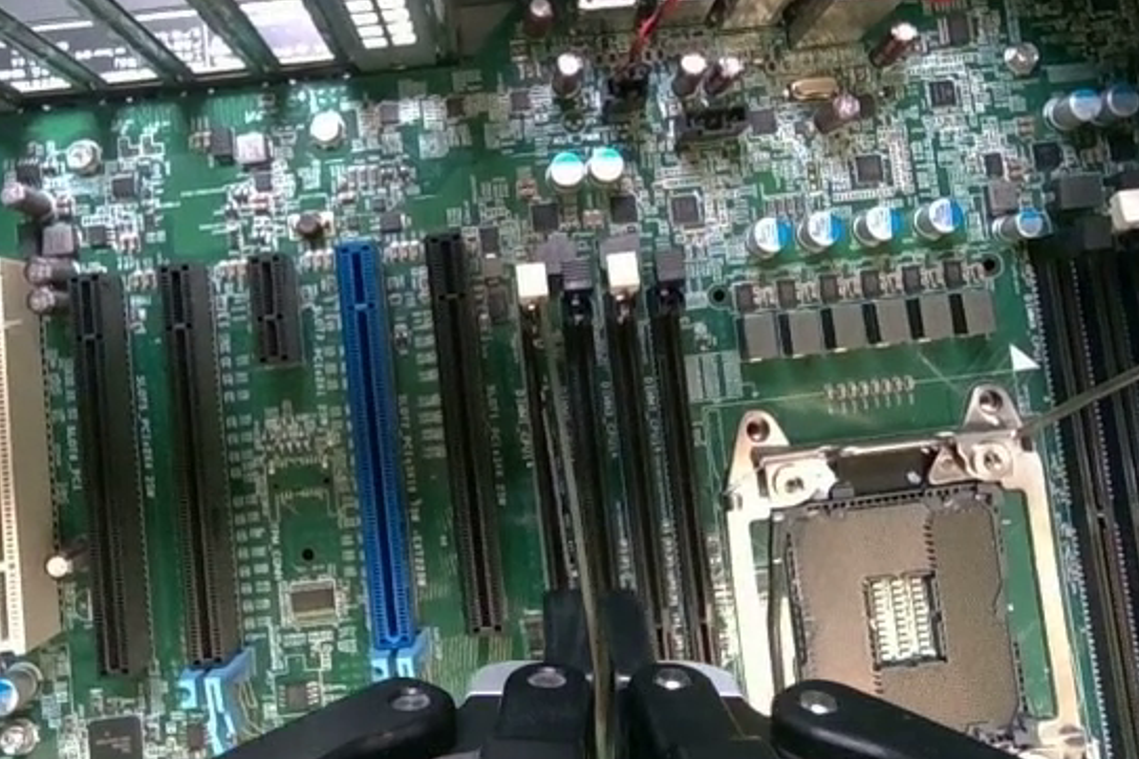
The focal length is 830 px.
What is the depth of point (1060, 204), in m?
0.20
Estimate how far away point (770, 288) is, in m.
0.20
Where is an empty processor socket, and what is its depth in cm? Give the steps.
Pixel: (886, 596)
Endpoints: (734, 600), (1056, 565)
Span in pixels = √((1056 − 734)² + (600 − 565)²) = 324 px
Actual span ≈ 7.7 cm
Distance = focal length × actual span ÷ span in pixels = 830 × 7.7 ÷ 324 = 19.7 cm
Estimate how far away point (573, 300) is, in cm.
18.6
